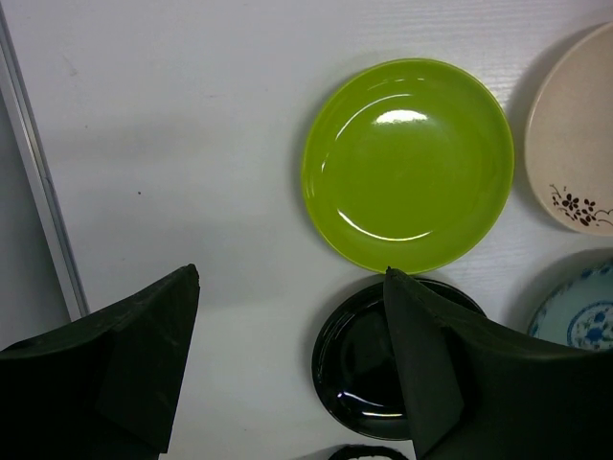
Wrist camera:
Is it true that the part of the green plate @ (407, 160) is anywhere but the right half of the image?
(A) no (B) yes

A

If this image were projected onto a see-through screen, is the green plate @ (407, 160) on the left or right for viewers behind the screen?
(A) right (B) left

B

